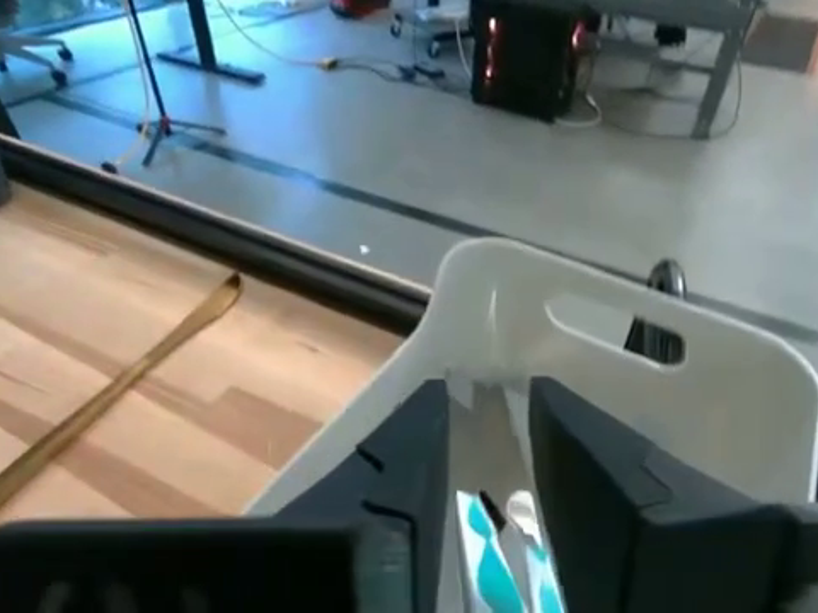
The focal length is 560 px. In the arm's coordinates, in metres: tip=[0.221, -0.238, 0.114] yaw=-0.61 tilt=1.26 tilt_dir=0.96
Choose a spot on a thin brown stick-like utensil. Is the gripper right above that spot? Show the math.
Thin brown stick-like utensil: pixel (9, 482)
Where the gripper would land: (472, 578)
Error right in the picture ≈ -0.188 m
Error up in the picture ≈ 0.059 m
Picture right, in the arm's axes = (cos(yaw), sin(yaw)) = (cos(-0.61), sin(-0.61)) = (0.820, -0.573)
Picture up, in the arm's axes = (-sin(yaw), cos(yaw)) = (0.573, 0.820)
Move = error right · picture right + error up · picture up = -0.188 · (0.820, -0.573) + 0.059 · (0.573, 0.820) = (-0.120, 0.156) m
New position = tip + move = (0.221, -0.238) + (-0.120, 0.156) = (0.101, -0.082) m
Distance to move = √((-0.120)² + 0.156²) = 0.197 m
Lined up (within 0.02 m)? 0.197 ≥ 0.02, so no
